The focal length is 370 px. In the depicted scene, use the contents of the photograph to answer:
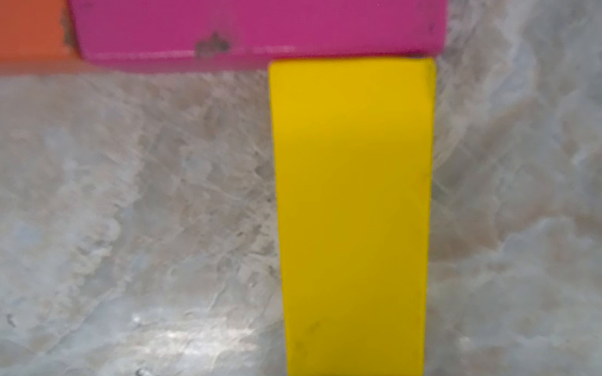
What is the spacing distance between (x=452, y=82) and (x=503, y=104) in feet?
0.039

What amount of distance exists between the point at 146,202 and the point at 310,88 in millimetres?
47

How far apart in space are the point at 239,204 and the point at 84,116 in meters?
0.036

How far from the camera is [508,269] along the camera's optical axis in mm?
79

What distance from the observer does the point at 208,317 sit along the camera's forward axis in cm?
9.2

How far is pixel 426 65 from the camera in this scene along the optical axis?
6.2 centimetres

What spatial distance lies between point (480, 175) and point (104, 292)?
0.093 m

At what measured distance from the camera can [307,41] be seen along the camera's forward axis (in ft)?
0.219

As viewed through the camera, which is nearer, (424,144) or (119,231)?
(424,144)

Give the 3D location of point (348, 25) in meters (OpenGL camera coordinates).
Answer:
(0.009, 0.025, -0.065)

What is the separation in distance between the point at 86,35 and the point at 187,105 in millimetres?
19

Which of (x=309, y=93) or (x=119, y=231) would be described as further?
(x=119, y=231)

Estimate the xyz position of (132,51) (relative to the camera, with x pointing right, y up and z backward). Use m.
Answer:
(-0.028, 0.021, -0.072)

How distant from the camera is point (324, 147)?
0.068 meters

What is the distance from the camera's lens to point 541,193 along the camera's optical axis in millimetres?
76

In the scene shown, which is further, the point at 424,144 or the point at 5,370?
the point at 5,370

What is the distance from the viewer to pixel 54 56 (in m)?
0.075

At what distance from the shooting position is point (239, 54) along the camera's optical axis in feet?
0.231

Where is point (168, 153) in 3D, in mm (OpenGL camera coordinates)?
(-28, 6, -88)

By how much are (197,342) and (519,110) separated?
3.60 inches

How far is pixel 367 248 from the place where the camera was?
6.8cm
